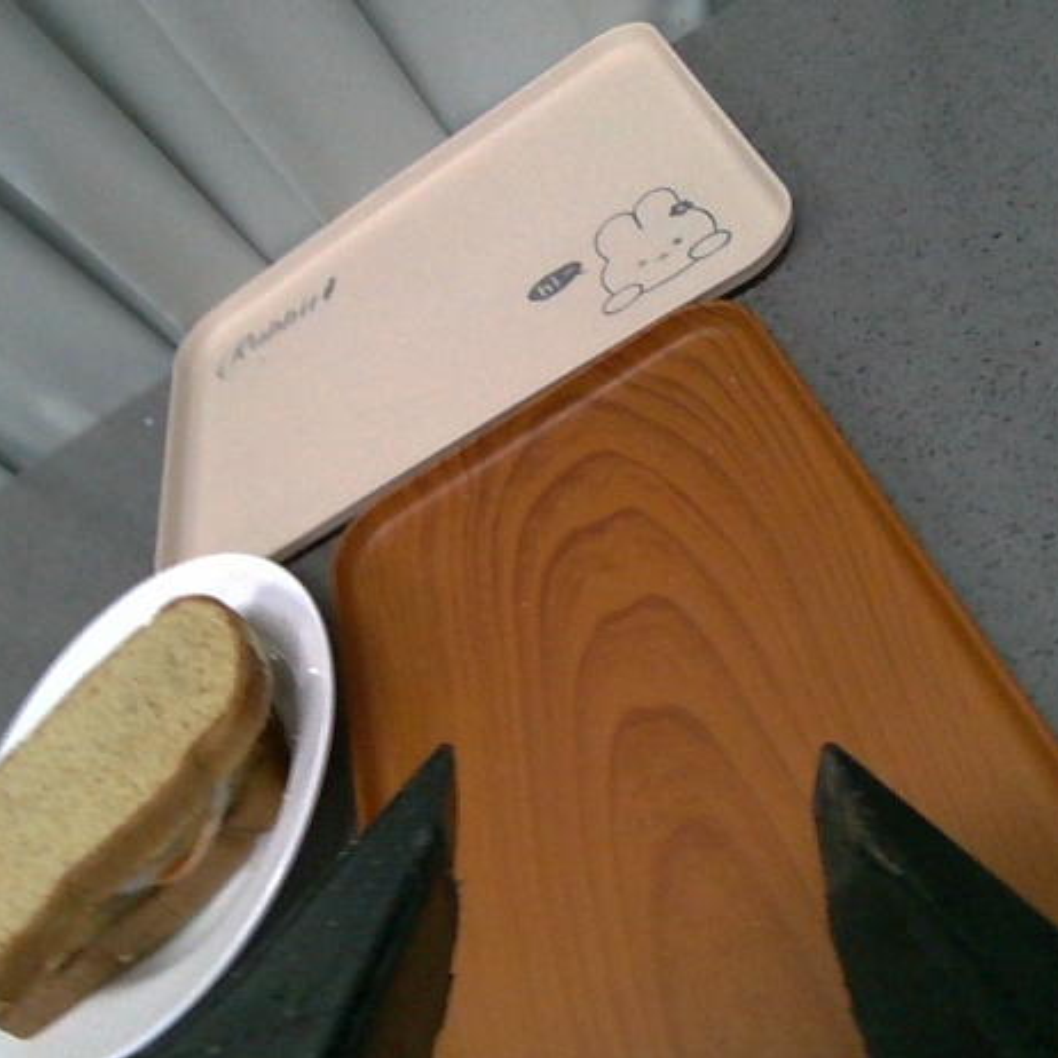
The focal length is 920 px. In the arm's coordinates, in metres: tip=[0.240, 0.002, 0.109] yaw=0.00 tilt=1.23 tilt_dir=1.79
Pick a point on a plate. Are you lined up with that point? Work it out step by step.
Plate: pixel (145, 1001)
Going straight down, the gripper lands at: (951, 1031)
Offset right in the picture ≈ -0.271 m
Offset up in the picture ≈ 0.025 m
Picture right, in the arm's axes = (cos(yaw), sin(yaw)) = (cos(0.00), sin(0.00)) = (1.000, 0.000)
Picture up, in the arm's axes = (-sin(yaw), cos(yaw)) = (0.000, 1.000)
Move = offset right × picture right + offset up × picture up = -0.271 × (1.000, 0.000) + 0.025 × (0.000, 1.000) = (-0.271, 0.025) m
New position = tip + move = (0.240, 0.002) + (-0.271, 0.025) = (-0.031, 0.027) m
Length of the move = √((-0.271)² + 0.025²) = 0.272 m
Lined up (within 0.02 m)? 0.272 ≥ 0.02, so no
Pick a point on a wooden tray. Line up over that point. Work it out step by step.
Wooden tray: pixel (656, 589)
Going straight down, the gripper lands at: (951, 1031)
Offset right in the picture ≈ -0.066 m
Offset up in the picture ≈ 0.152 m
Picture right, in the arm's axes = (cos(yaw), sin(yaw)) = (cos(0.00), sin(0.00)) = (1.000, 0.000)
Picture up, in the arm's axes = (-sin(yaw), cos(yaw)) = (0.000, 1.000)
Move = offset right × picture right + offset up × picture up = -0.066 × (1.000, 0.000) + 0.152 × (0.000, 1.000) = (-0.066, 0.152) m
New position = tip + move = (0.240, 0.002) + (-0.066, 0.152) = (0.174, 0.154) m
Length of the move = √((-0.066)² + 0.152²) = 0.166 m
Lined up already (within 0.02 m)? 0.166 ≥ 0.02, so no
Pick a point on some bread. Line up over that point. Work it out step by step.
Bread: pixel (111, 784)
Going straight down, the gripper lands at: (951, 1031)
Offset right in the picture ≈ -0.258 m
Offset up in the picture ≈ 0.090 m
Picture right, in the arm's axes = (cos(yaw), sin(yaw)) = (cos(0.00), sin(0.00)) = (1.000, 0.000)
Picture up, in the arm's axes = (-sin(yaw), cos(yaw)) = (0.000, 1.000)
Move = offset right × picture right + offset up × picture up = -0.258 × (1.000, 0.000) + 0.090 × (0.000, 1.000) = (-0.258, 0.090) m
New position = tip + move = (0.240, 0.002) + (-0.258, 0.090) = (-0.018, 0.092) m
Length of the move = √((-0.258)² + 0.090²) = 0.273 m
Lined up already (within 0.02 m)? 0.273 ≥ 0.02, so no
